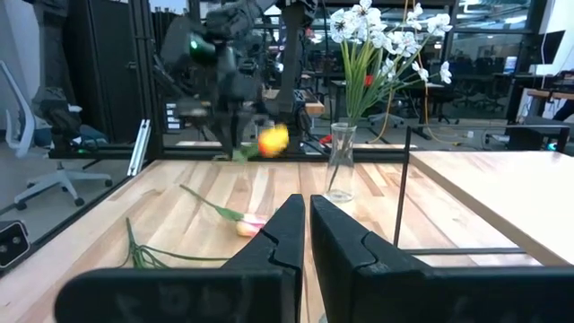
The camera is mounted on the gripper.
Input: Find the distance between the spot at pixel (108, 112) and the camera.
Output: roughly 3.294 metres
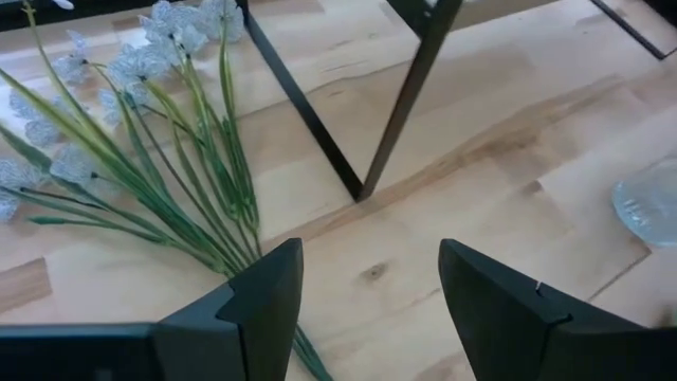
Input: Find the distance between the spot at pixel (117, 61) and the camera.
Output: roughly 0.218 metres
